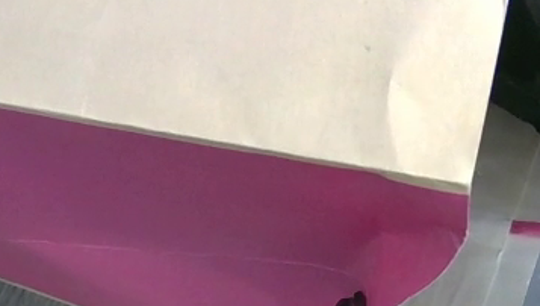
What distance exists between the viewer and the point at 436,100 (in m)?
0.113

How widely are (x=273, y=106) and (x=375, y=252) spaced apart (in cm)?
3.4

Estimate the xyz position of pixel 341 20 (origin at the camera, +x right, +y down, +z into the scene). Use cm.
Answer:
(1.4, -2.4, 12.5)

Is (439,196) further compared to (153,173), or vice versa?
(153,173)

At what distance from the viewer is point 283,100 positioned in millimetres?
122

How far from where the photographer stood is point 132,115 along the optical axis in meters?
0.130

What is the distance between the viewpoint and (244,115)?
122 mm

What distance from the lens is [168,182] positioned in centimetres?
13.9

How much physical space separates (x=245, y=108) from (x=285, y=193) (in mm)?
17

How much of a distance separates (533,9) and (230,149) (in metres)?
0.133

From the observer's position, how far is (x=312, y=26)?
0.416 feet

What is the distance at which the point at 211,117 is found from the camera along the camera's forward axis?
125mm

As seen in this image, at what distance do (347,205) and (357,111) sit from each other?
17 mm

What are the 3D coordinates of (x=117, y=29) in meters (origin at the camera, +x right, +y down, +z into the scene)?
(-0.030, -0.024, 0.141)

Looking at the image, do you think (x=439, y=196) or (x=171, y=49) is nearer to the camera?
(x=439, y=196)

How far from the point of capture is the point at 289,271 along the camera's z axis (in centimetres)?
14.8

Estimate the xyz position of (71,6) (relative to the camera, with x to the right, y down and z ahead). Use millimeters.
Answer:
(-40, -29, 147)

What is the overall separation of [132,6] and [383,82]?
56mm

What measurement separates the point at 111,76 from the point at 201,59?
19 mm

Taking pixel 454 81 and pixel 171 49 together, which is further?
pixel 171 49

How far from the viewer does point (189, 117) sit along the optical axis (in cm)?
12.6
